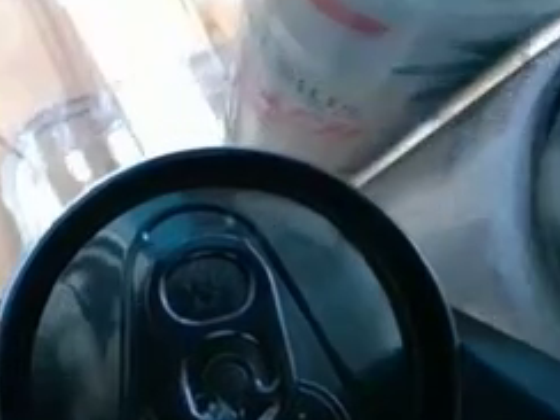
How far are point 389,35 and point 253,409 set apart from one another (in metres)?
0.060

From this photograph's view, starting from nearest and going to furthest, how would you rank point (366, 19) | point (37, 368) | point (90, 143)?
1. point (37, 368)
2. point (366, 19)
3. point (90, 143)

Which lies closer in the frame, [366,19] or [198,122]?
[366,19]

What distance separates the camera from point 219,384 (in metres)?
0.090

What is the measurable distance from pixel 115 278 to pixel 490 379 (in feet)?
0.143

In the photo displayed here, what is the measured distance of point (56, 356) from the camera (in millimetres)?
89

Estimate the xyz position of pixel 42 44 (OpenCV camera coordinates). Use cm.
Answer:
(-8.3, -5.8, 25.0)

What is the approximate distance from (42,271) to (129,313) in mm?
12

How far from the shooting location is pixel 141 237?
9.2 cm

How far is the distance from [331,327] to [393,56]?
0.050 m

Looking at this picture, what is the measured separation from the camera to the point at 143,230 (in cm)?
9.2

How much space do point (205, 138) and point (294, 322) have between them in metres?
0.164

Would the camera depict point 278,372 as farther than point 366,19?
No

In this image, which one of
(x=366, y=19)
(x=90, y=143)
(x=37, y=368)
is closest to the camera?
(x=37, y=368)

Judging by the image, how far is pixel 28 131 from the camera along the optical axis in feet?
0.807

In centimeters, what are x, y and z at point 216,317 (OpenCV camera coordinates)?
(-0.8, 1.3, 9.1)

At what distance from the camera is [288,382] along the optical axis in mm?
92

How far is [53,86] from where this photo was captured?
0.817 feet

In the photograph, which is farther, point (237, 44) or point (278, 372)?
point (237, 44)

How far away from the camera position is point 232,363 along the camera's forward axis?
91 mm

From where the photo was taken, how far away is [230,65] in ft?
0.845

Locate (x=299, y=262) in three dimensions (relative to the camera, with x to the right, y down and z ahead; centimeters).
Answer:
(0.2, 0.7, 9.5)
